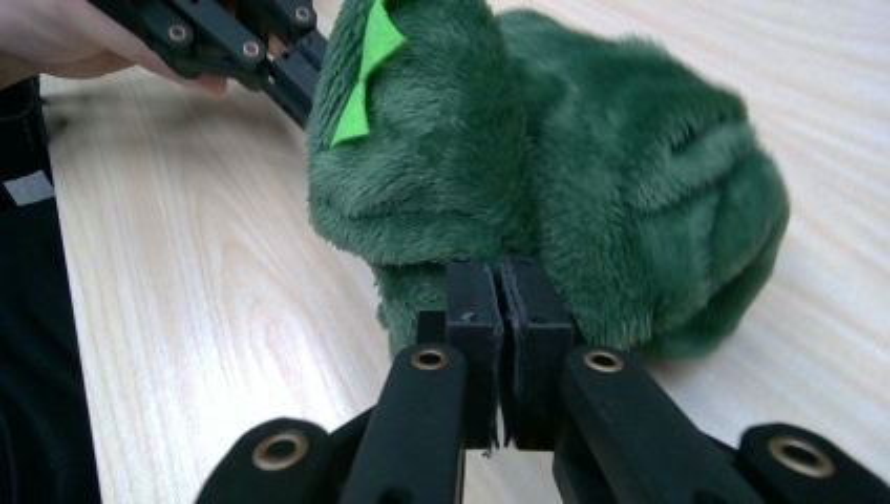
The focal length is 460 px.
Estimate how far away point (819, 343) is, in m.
0.141
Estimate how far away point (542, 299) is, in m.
0.080
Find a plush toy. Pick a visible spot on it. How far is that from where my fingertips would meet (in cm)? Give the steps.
Where the fingertips would meet: at (480, 278), depth ≈ 11.2 cm
Plush toy: at (485, 183), depth ≈ 11.3 cm
Forward = object depth - fingertip depth = 11.3 - 11.2 = 0.1 cm
Right of the fingertips ≈ 0.1 cm
Down from the fingertips ≈ -2.3 cm
Distance = √(forward² + right² + down²) = √(0.1² + 0.1² + (-2.3)²) = 2.3 cm
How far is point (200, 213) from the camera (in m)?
0.220
